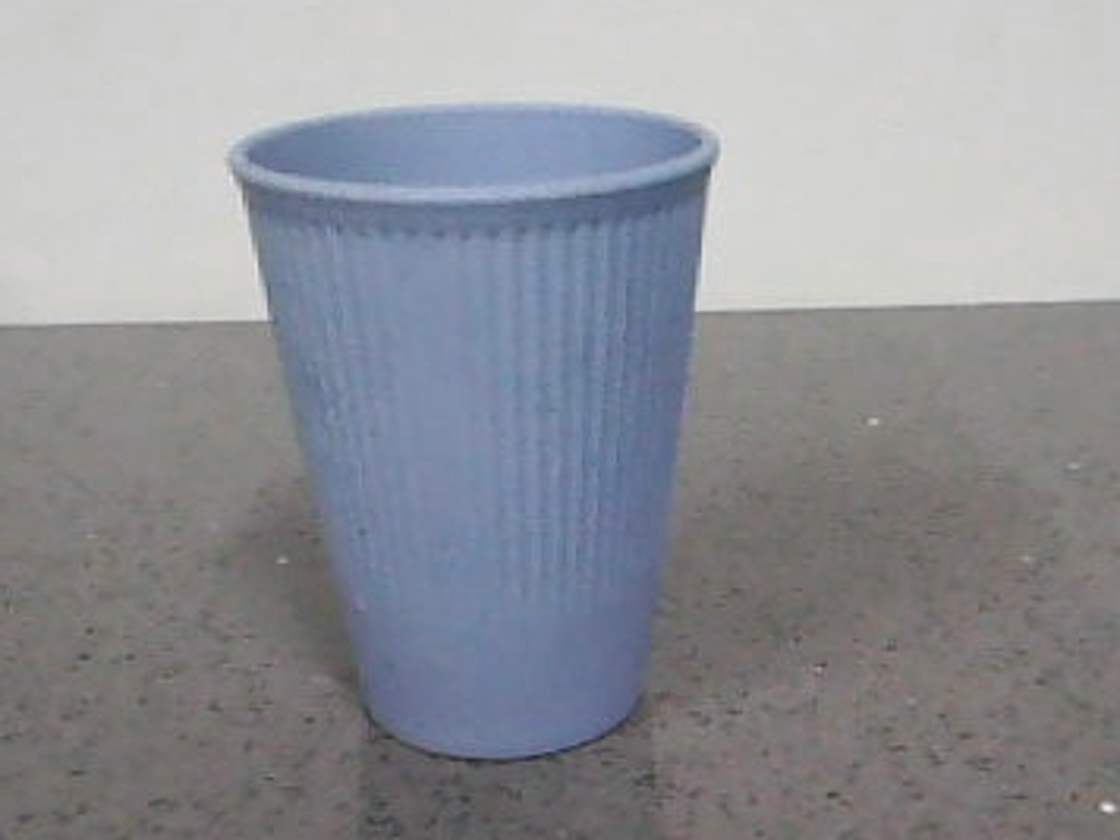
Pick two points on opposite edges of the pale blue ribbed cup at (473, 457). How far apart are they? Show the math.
Physical size ≈ 12.6 cm
Opposite edges: (473, 105), (473, 756)
Apparent size = 756 − 105 = 651 px
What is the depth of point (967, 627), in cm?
33.7
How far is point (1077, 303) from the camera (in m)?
0.551
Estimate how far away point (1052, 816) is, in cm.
27.0
